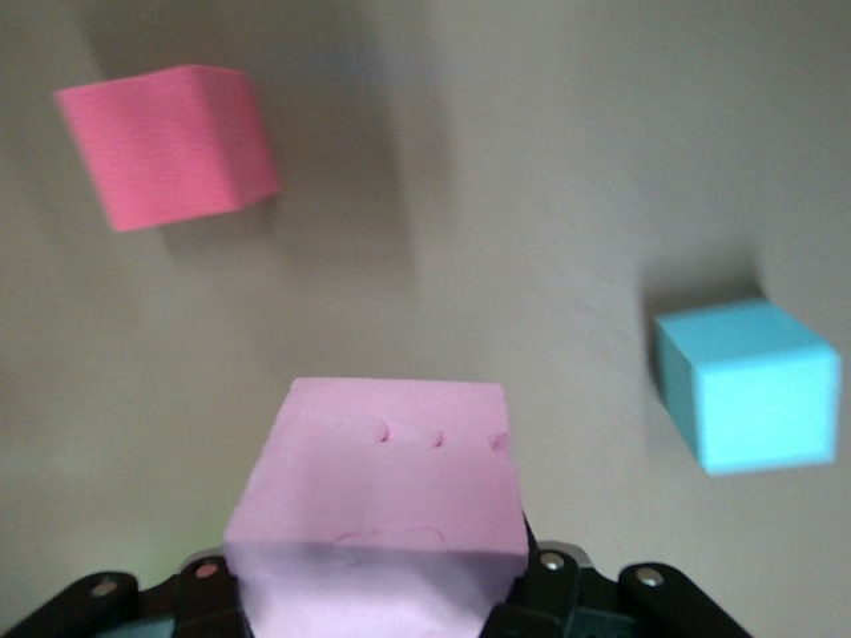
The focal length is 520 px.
> If the light blue block near (749, 378) were knocked directly away from the pink block near (173, 145), would it slide toward the left or right edge of the picture? Format: JSON
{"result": "right"}
> Does dragging the pink block near (173, 145) leftward take it away from the middle of the image? Format: JSON
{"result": "yes"}
> Suppose a robot must pull the light blue block near (749, 378), not push it, so it lines up with the image centre. Which side of the light blue block near (749, 378) should the gripper hold, left or right? Format: JSON
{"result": "left"}
